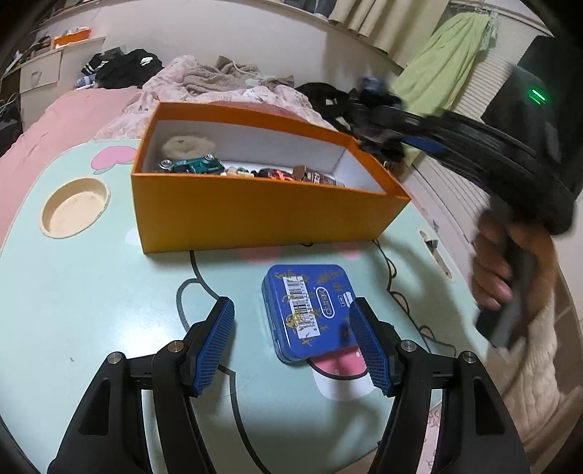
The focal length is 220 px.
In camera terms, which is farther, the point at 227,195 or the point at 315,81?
the point at 315,81

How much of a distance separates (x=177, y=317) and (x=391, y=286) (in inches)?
7.78

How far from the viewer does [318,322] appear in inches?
5.20

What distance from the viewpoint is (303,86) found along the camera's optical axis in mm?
1021

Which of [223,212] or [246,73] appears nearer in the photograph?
[223,212]

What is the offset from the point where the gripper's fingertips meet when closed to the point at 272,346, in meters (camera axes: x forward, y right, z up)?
(0.003, -0.010, -0.032)

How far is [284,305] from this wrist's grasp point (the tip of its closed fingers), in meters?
0.004

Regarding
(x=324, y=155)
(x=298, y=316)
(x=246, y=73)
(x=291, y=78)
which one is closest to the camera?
(x=298, y=316)

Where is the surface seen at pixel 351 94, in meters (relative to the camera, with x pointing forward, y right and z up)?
(1.081, 0.374, 0.894)

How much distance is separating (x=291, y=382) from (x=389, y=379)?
3.11 inches

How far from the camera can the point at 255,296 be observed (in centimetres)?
15.4

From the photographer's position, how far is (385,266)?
0.23 meters

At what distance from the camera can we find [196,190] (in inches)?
4.38

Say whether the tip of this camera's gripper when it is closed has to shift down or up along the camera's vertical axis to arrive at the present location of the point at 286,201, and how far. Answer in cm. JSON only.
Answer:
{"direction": "up", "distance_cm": 6.2}

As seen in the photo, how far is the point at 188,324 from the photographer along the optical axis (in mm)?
122

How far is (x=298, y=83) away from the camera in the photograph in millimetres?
1061

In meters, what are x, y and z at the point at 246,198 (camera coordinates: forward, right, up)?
(0.129, -0.025, 0.027)

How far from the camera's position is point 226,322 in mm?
100

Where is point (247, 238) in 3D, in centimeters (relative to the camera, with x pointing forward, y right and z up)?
(16.6, -3.1, 0.5)

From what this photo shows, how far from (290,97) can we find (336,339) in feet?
3.50

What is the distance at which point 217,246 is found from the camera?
0.16 metres

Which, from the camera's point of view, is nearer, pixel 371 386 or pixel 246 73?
pixel 371 386

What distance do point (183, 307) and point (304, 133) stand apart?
0.22 m

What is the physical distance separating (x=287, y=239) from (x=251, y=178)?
7.8cm

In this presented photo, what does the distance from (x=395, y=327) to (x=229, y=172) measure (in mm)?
210

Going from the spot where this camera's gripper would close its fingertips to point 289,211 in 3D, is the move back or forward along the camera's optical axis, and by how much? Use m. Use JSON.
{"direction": "forward", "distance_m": 0.023}

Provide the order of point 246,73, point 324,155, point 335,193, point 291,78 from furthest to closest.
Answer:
point 291,78 → point 246,73 → point 324,155 → point 335,193
